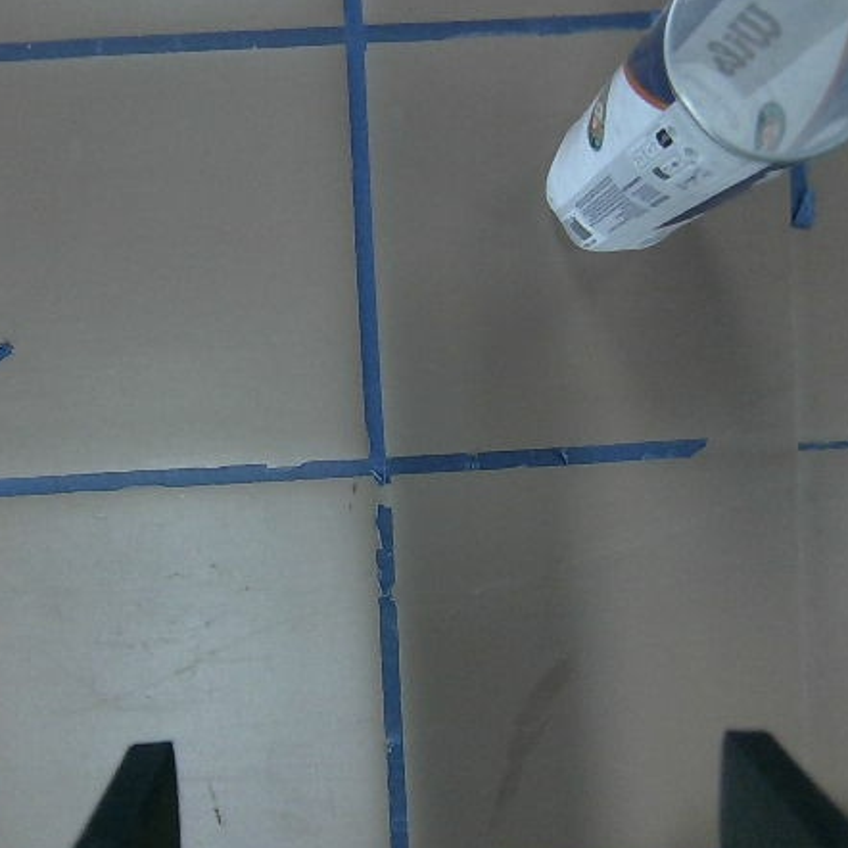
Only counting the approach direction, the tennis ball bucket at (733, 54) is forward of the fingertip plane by 17 cm.
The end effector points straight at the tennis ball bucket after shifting 11 cm to the right and 18 cm up.
